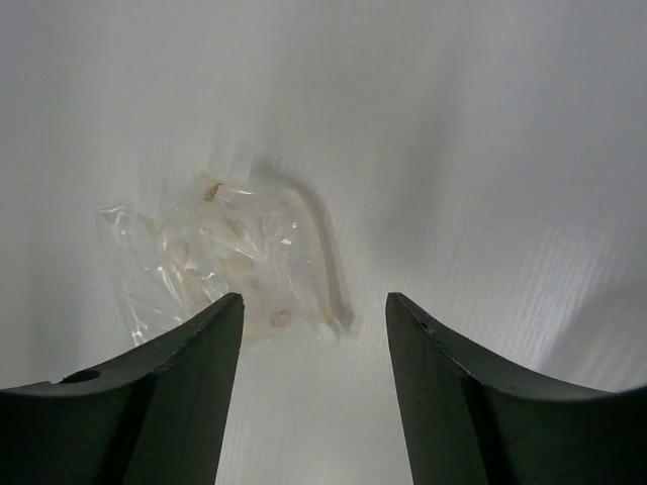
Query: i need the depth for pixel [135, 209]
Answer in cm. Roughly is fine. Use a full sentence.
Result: Pixel [135, 209] has a depth from the camera of 32 cm.
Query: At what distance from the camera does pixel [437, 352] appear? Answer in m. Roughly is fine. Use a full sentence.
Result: The camera sees pixel [437, 352] at a depth of 0.09 m.
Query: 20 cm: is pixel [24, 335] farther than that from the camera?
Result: yes
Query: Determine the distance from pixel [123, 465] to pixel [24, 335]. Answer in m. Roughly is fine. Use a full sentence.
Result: Pixel [123, 465] and pixel [24, 335] are 0.42 m apart.
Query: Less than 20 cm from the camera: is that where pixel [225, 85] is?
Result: no
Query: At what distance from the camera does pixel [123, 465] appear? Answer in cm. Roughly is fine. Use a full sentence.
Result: The estimated depth of pixel [123, 465] from the camera is 6 cm.
